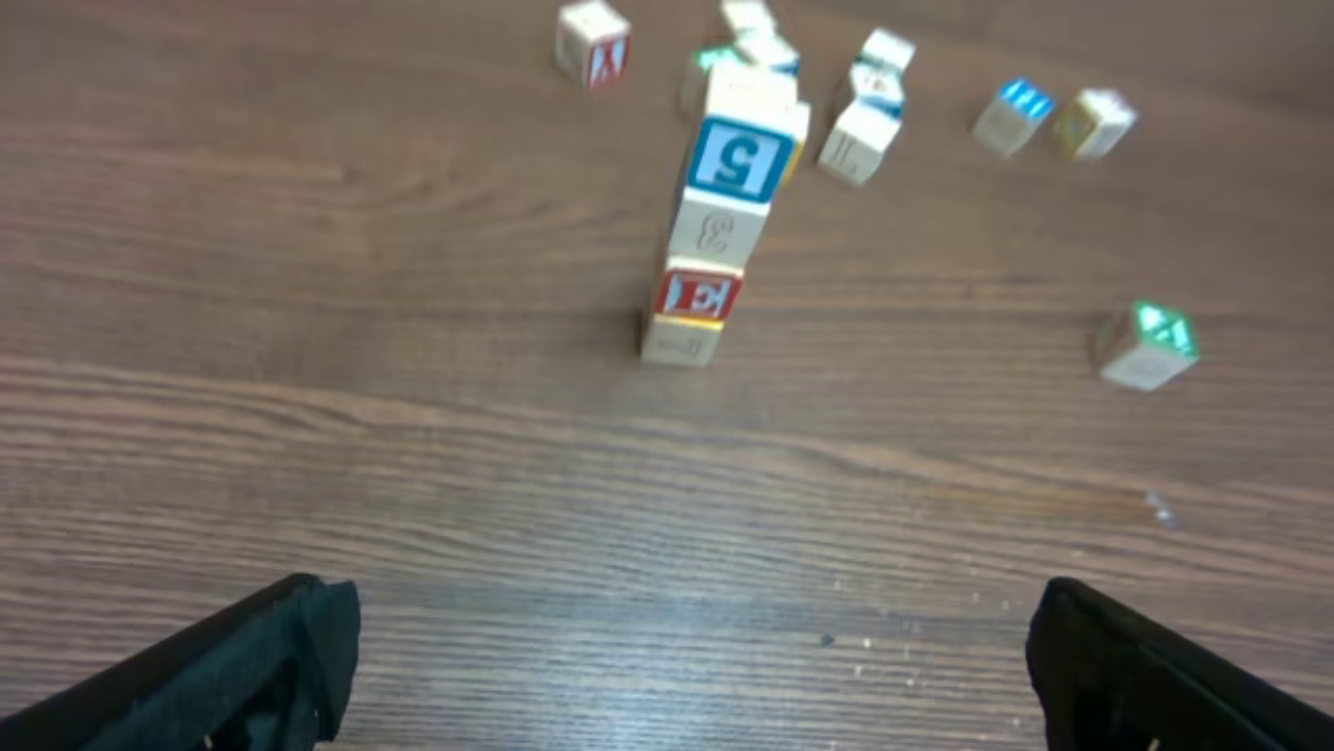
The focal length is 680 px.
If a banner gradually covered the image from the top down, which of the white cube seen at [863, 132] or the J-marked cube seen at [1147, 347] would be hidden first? the white cube
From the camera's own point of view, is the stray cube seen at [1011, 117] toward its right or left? right
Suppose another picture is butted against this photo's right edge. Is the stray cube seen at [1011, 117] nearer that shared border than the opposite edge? yes
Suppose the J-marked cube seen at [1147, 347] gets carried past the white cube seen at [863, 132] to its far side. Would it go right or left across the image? left
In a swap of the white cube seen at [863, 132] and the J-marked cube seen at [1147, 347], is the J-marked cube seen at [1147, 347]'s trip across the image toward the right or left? left
